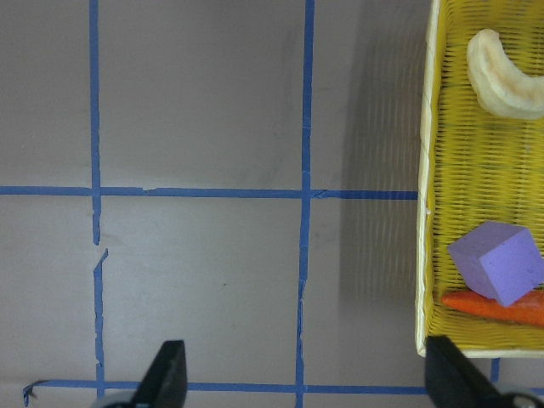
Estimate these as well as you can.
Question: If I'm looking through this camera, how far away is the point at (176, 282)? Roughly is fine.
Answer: 0.47 m

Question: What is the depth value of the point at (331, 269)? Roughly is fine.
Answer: 0.47 m

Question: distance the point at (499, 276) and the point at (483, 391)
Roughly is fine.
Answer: 0.33 m

